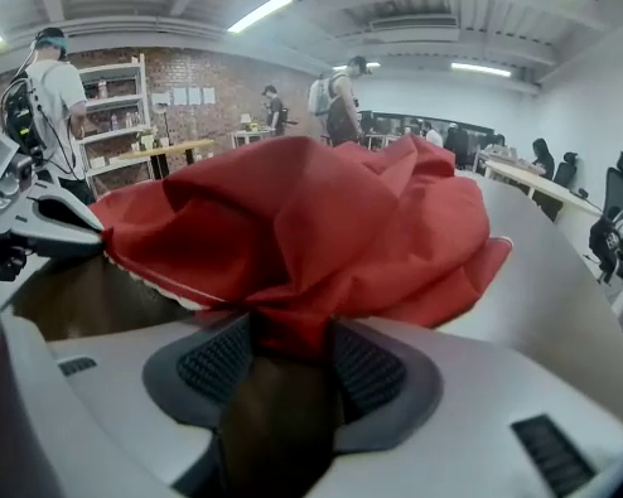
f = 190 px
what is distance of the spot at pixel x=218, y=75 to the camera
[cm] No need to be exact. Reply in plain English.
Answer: From where the picture was taken, the spot at pixel x=218, y=75 is about 235 cm away.
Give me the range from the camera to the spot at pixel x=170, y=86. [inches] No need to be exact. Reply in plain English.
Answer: The estimated depth of the spot at pixel x=170, y=86 from the camera is 73 in.
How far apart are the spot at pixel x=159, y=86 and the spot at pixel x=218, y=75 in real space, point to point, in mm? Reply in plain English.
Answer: A string stretched from the spot at pixel x=159, y=86 to the spot at pixel x=218, y=75 would measure 1163 mm.
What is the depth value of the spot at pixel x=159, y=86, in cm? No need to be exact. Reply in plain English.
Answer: Measured from the camera, the spot at pixel x=159, y=86 is 173 cm away.
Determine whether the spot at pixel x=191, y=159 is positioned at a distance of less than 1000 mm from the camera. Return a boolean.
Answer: False
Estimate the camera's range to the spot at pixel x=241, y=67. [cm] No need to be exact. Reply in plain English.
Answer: The camera is separated from the spot at pixel x=241, y=67 by 258 cm.
